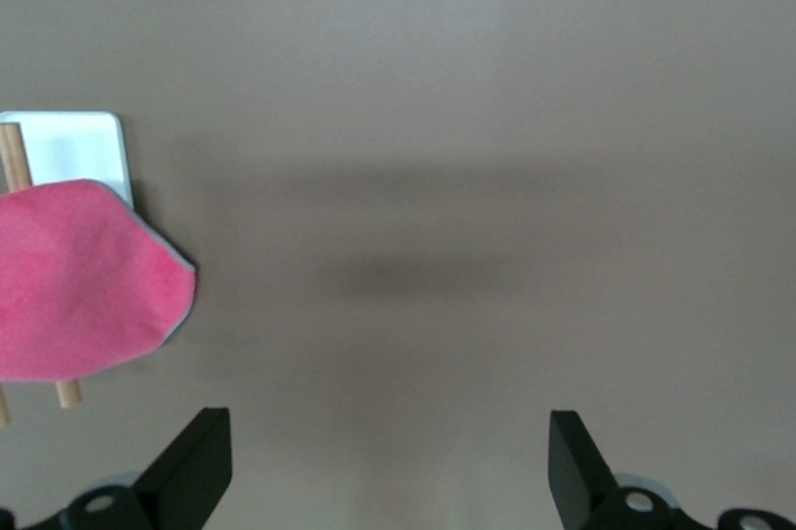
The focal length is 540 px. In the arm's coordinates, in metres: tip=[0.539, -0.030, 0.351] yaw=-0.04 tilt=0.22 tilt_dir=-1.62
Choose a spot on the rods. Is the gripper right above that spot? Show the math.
Rods: at (13, 156)
Spot straight below the gripper: (416, 168)
Offset right in the picture ≈ -0.293 m
Offset up in the picture ≈ 0.037 m
Picture right, in the arm's axes = (cos(yaw), sin(yaw)) = (cos(-0.04), sin(-0.04)) = (0.999, -0.040)
Picture up, in the arm's axes = (-sin(yaw), cos(yaw)) = (0.040, 0.999)
Move = offset right × picture right + offset up × picture up = -0.293 × (0.999, -0.040) + 0.037 × (0.040, 0.999) = (-0.291, 0.049) m
Target = tip + move = (0.539, -0.030) + (-0.291, 0.049) = (0.248, 0.019) m
Length of the move = √((-0.291)² + 0.049²) = 0.295 m
Lined up (within 0.02 m)? 0.295 ≥ 0.02, so no
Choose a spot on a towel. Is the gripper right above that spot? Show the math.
Towel: at (61, 287)
Spot straight below the gripper: (416, 168)
Offset right in the picture ≈ -0.279 m
Offset up in the picture ≈ -0.067 m
Picture right, in the arm's axes = (cos(yaw), sin(yaw)) = (cos(-0.04), sin(-0.04)) = (0.999, -0.040)
Picture up, in the arm's axes = (-sin(yaw), cos(yaw)) = (0.040, 0.999)
Move = offset right × picture right + offset up × picture up = -0.279 × (0.999, -0.040) + (-0.067) × (0.040, 0.999) = (-0.281, -0.056) m
Target = tip + move = (0.539, -0.030) + (-0.281, -0.056) = (0.258, -0.086) m
Length of the move = √((-0.281)² + (-0.056)²) = 0.287 m
Lined up (within 0.02 m)? 0.287 ≥ 0.02, so no
